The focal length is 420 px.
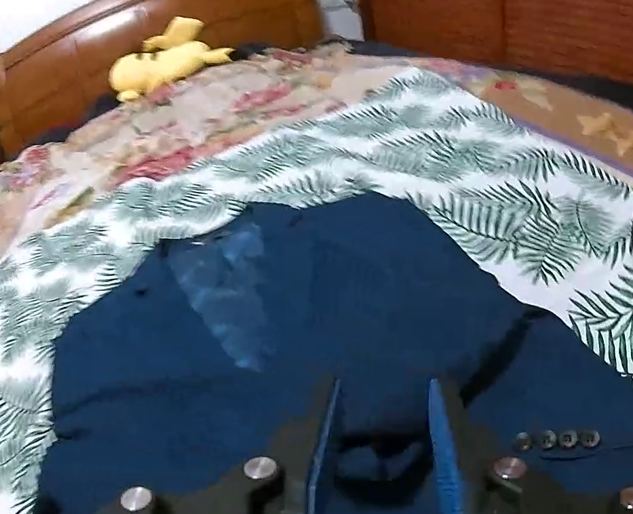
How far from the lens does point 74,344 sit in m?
0.400

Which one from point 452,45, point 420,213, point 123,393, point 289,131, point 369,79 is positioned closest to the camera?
point 123,393

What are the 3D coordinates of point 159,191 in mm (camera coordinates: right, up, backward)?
(-292, 121, -724)

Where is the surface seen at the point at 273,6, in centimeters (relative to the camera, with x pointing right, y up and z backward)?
(-22.8, 107.1, -155.8)

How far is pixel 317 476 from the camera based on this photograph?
0.075 meters

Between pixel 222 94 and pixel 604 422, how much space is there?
51.02 inches

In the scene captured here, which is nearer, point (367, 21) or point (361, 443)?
point (361, 443)

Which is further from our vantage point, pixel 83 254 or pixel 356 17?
pixel 356 17

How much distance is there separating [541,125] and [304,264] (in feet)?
1.397

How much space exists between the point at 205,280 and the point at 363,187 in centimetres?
23.1

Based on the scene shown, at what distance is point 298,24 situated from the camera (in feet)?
5.349

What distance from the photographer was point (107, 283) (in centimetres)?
51.4

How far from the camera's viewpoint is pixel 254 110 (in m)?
1.028

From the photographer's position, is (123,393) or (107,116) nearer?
(123,393)

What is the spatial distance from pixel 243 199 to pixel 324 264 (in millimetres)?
238

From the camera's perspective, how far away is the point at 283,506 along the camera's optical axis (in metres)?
0.069

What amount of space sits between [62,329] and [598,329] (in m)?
0.585

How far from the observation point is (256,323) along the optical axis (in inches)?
15.00

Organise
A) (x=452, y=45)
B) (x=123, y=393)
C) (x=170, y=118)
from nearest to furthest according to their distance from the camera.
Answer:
(x=123, y=393), (x=452, y=45), (x=170, y=118)

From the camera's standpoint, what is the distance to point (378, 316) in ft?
1.116

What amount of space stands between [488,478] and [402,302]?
27.6 centimetres

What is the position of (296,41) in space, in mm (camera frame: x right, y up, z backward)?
(-117, 939, -1650)

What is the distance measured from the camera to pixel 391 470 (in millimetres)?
198
